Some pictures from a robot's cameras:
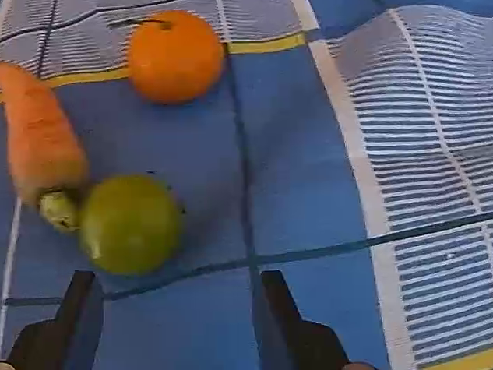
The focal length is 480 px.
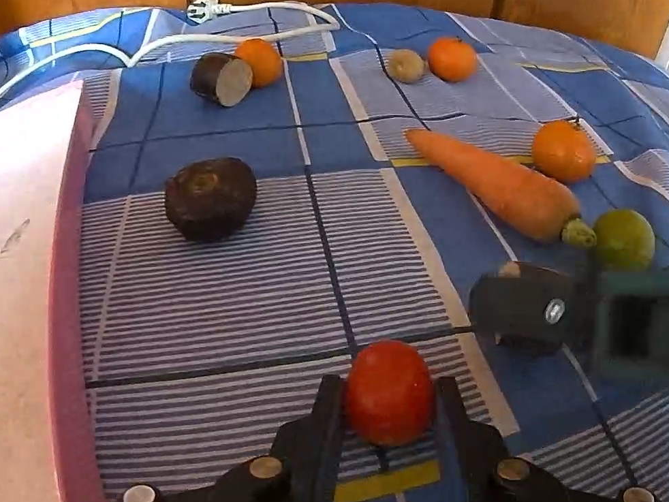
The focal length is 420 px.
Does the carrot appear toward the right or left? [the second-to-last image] Left.
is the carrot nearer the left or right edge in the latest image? Right.
